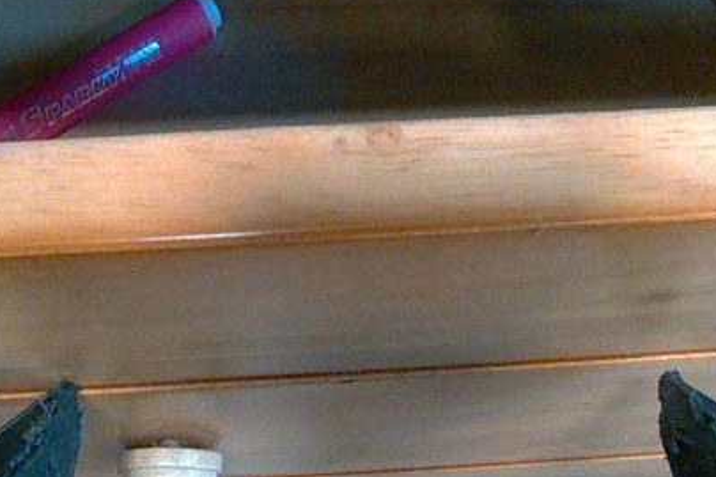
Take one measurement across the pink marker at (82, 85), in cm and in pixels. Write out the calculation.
Physical size ≈ 1.5 cm
Endpoints: (70, 65), (97, 111)
Size in pixels = √((97 − 70)² + (111 − 65)²) = 53 px
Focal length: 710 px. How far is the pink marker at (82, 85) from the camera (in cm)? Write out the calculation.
Distance from the camera = focal length × physical size ÷ size in pixels = 710 × 1.5 ÷ 53 = 20.1 cm
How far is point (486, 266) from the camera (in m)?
0.07
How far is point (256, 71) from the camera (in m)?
0.21
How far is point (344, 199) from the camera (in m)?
0.07
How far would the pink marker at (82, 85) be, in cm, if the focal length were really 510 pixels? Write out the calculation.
Distance from the camera = focal length × physical size ÷ size in pixels = 510 × 1.5 ÷ 53 = 14.4 cm
